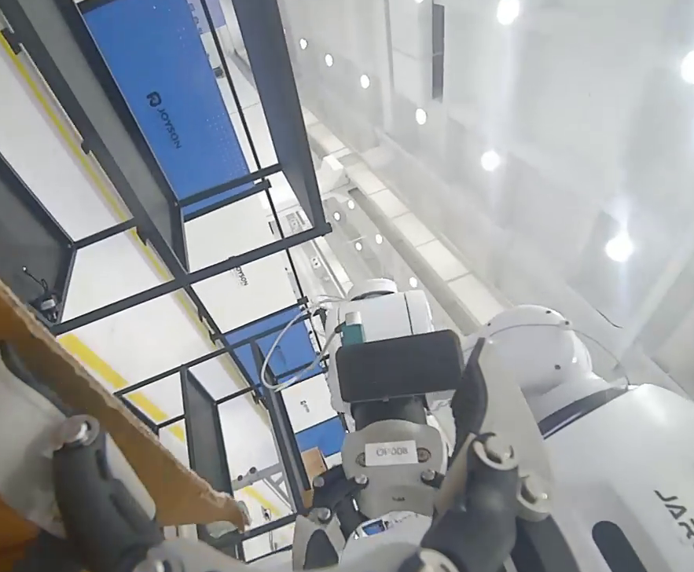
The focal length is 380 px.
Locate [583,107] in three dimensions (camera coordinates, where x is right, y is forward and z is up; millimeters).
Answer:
(2274, 4025, 1718)

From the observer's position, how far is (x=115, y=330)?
197.0 cm

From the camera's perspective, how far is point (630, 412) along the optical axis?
0.38 meters

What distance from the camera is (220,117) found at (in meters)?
2.67

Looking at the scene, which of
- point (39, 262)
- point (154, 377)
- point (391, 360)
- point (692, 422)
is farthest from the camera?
point (154, 377)

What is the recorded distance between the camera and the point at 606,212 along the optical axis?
170.93 inches

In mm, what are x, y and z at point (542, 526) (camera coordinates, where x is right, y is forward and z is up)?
(40, 76, -49)

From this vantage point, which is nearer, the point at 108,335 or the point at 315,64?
the point at 108,335

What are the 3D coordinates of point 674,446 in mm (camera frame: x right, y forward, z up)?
(283, 334, -137)

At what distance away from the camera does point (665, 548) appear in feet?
0.91

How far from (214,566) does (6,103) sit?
271.5cm

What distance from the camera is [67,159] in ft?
7.34

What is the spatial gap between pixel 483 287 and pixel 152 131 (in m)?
4.53

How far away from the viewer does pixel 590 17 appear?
11.764 ft

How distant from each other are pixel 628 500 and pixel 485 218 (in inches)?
214.44

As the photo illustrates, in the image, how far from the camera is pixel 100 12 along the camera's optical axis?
198.7cm

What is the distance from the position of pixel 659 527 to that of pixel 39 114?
3.04m

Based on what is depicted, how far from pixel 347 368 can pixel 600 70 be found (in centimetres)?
466.6

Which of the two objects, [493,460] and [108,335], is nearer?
[493,460]

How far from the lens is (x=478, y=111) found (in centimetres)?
497.2

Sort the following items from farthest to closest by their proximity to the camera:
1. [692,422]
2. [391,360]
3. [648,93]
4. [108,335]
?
[648,93] > [108,335] > [692,422] > [391,360]

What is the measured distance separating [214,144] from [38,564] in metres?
3.06

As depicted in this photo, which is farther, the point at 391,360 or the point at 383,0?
the point at 383,0
